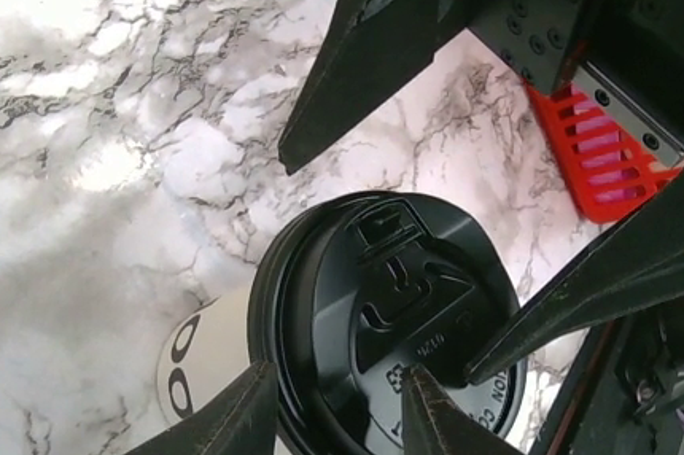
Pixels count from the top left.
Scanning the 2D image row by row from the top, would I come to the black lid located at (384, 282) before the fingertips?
Yes.
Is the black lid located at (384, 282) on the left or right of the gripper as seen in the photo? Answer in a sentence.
To line up with the black lid located at (384, 282), the gripper must shift right.
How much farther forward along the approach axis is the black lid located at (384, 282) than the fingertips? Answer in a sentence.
The black lid located at (384, 282) lies ahead of the gripper tips, along the gripper axis, by 29 mm.
